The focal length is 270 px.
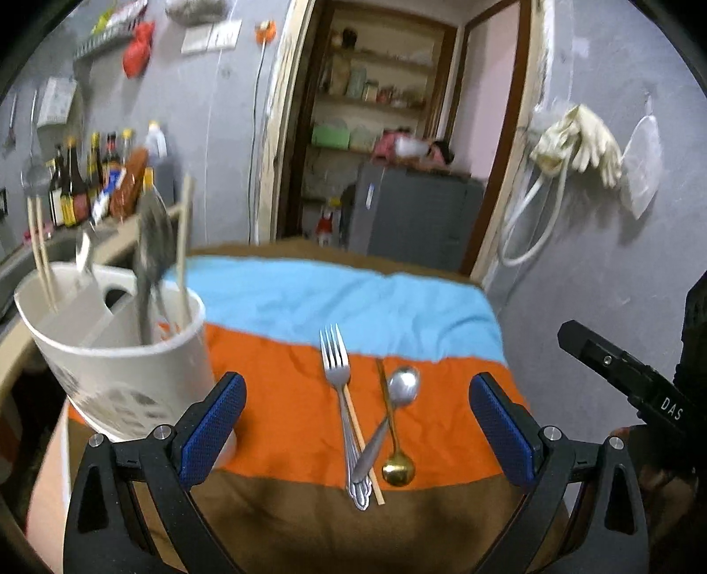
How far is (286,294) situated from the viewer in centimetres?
33.7

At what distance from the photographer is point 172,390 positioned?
10.8cm

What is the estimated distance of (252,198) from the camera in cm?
66.8

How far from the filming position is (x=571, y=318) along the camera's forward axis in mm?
556

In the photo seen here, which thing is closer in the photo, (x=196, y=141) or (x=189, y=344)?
(x=189, y=344)

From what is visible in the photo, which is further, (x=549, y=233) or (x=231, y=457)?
(x=549, y=233)

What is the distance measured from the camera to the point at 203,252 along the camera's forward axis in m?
0.383

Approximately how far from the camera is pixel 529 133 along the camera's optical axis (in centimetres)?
54.5

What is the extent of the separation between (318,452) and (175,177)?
78.8cm

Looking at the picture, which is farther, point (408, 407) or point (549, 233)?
point (549, 233)

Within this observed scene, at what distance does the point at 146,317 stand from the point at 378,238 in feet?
3.465

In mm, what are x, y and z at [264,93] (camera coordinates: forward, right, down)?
(512, -230, -515)

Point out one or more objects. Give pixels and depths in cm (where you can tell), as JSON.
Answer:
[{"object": "gold spoon", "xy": [396, 459], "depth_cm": 18.9}, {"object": "tabletop", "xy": [309, 508], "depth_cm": 14.4}, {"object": "chopstick", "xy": [360, 437], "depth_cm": 20.2}, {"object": "white utensil holder", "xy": [119, 353]}, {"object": "silver spoon", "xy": [404, 384], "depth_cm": 25.4}, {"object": "striped cloth", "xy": [345, 300], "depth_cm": 35.4}]

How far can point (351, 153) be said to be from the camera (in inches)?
68.57

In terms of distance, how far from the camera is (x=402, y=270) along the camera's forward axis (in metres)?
0.443

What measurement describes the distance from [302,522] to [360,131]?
2.049 meters

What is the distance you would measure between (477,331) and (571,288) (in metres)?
0.474

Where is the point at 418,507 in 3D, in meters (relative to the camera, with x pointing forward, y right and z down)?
(0.154, 0.047, 0.156)
